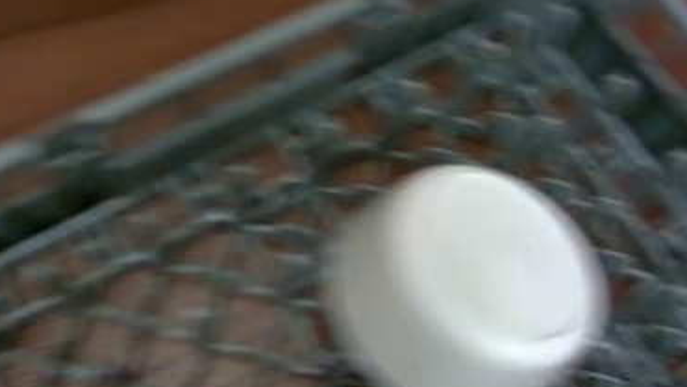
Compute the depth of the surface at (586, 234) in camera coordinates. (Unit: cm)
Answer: 39.5 centimetres.
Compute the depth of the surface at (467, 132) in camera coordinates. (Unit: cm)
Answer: 40.9 centimetres.
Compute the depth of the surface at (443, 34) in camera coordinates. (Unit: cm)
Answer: 41.1 centimetres.
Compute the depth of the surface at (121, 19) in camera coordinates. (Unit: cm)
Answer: 42.9 centimetres.
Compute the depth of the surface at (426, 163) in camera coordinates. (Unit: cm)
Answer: 39.6 centimetres.
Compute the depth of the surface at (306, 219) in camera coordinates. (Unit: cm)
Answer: 36.9 centimetres.
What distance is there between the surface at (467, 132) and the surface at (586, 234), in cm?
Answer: 9.7 centimetres.
